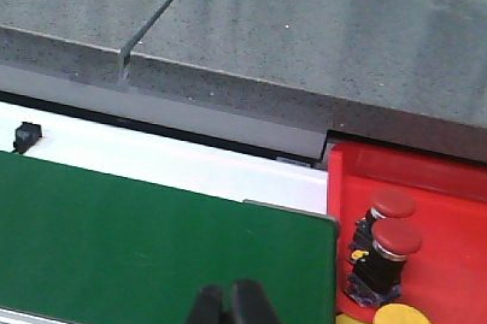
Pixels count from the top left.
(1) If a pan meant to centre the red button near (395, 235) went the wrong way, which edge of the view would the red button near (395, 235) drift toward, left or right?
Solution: right
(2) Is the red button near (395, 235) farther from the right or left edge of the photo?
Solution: left
